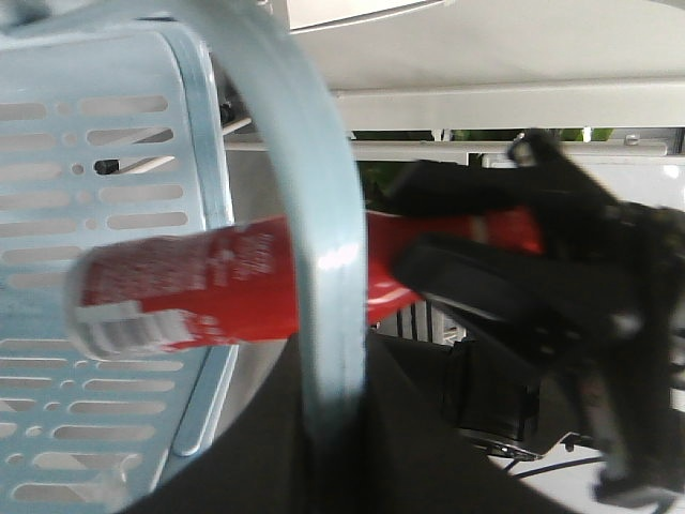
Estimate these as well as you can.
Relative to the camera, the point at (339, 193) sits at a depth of 8 cm.
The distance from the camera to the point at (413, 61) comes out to 134 cm.
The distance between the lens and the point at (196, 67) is 29 cm.
